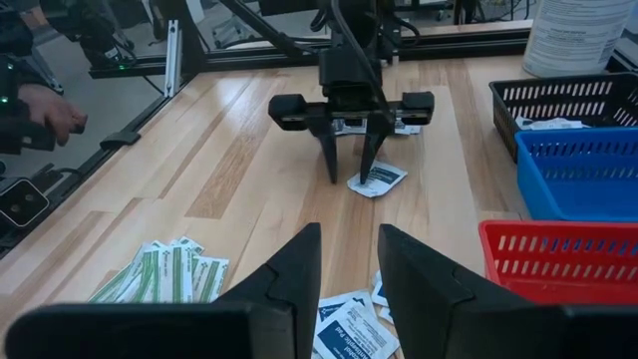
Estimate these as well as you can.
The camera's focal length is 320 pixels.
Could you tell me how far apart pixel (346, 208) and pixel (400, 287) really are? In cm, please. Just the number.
25.4
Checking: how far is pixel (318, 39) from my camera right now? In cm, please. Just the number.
68.6
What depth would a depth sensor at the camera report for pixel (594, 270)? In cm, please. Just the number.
23.4
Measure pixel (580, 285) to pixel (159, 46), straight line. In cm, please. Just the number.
80.7
